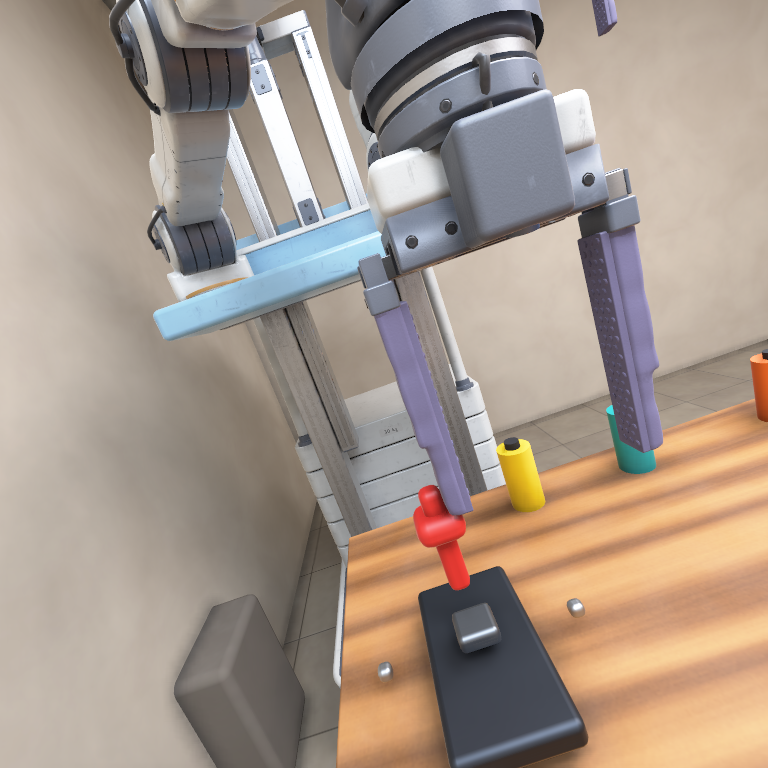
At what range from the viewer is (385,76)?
127mm

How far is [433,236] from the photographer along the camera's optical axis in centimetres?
13.8

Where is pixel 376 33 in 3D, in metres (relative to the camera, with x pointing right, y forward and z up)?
(-0.002, 0.120, 0.111)

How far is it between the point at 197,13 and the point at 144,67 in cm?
10.6

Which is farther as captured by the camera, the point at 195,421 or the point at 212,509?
the point at 195,421

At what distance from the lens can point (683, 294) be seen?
200.5 cm

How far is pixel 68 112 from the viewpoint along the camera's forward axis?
41.22 inches

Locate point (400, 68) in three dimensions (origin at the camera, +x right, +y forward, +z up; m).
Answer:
(0.005, 0.123, 0.102)

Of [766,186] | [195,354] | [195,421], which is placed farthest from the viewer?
[766,186]

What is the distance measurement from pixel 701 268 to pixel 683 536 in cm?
236.9

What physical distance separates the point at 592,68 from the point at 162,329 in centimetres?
222.8

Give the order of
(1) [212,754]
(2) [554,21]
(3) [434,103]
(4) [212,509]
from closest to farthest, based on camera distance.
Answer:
(3) [434,103] < (1) [212,754] < (4) [212,509] < (2) [554,21]

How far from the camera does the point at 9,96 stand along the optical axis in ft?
2.782

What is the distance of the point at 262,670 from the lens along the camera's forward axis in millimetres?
846

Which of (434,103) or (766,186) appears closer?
(434,103)

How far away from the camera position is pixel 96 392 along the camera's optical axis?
31.50 inches

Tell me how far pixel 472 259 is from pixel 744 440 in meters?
1.732

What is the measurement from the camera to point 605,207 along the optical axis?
0.485ft

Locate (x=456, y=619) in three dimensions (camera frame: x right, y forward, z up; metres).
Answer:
(0.039, 0.205, -0.127)

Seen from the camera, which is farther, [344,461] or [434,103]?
[344,461]

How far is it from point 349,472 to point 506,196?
2.756ft

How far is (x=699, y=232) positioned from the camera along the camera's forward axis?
194.2 cm

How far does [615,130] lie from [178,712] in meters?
2.611
